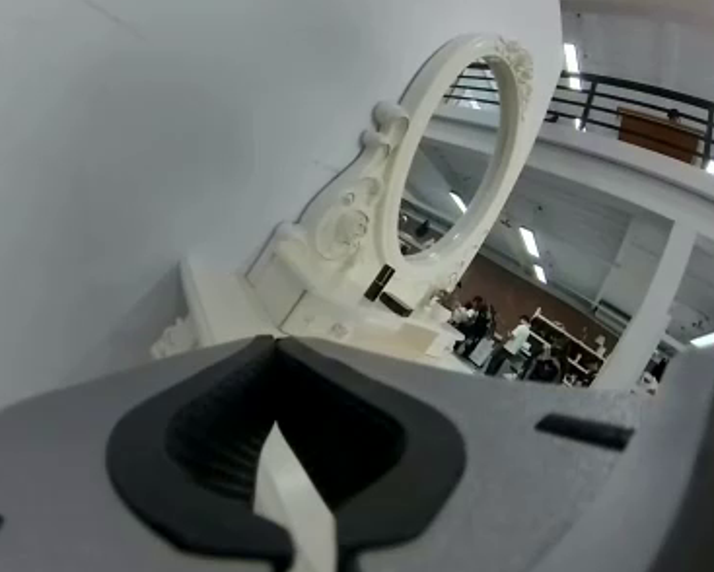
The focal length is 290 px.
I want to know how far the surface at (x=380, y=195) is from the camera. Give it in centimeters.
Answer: Around 55.6 centimeters
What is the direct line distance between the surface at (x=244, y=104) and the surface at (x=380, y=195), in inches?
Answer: Around 12.2 inches
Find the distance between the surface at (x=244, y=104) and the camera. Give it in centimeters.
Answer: Around 33.6 centimeters
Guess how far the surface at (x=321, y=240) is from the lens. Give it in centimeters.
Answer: Around 52.6 centimeters
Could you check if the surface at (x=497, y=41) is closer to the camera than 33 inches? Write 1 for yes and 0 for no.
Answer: 1
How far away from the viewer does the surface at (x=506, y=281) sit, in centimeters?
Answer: Around 619.4 centimeters
